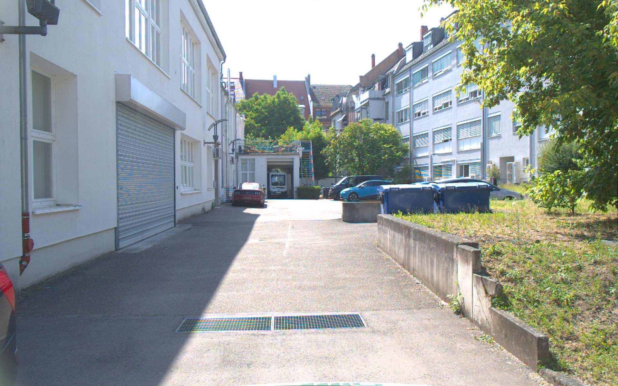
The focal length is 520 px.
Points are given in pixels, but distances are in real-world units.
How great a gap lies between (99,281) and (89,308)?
1.73 metres

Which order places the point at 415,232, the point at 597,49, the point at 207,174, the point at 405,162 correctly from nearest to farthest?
the point at 597,49 → the point at 415,232 → the point at 207,174 → the point at 405,162

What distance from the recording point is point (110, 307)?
6708mm

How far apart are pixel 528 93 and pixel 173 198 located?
474 inches

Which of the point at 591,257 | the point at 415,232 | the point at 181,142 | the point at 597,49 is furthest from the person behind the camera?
the point at 181,142

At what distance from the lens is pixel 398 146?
5238 centimetres

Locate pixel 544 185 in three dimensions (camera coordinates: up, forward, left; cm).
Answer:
(7, 866, -384)

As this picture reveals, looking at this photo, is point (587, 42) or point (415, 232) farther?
point (415, 232)

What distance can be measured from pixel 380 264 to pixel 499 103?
11.1ft

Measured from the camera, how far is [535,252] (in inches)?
235

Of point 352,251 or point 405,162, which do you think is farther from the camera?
point 405,162

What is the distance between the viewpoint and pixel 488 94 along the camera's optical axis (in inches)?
383

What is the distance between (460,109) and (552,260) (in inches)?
1534

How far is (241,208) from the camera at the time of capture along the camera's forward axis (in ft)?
95.6

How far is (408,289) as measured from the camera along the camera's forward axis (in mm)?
7516

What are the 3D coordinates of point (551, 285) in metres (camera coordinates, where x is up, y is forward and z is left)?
(-0.91, 5.18, -2.37)

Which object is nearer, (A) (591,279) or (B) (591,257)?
(A) (591,279)

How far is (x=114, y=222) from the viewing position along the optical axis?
446 inches

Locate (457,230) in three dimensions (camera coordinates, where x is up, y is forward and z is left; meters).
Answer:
(-0.57, 7.78, -2.14)

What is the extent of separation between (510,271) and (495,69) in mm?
4453

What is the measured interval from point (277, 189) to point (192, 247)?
36.6 metres

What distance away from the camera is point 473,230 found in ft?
25.0

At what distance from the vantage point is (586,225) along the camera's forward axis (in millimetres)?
8006
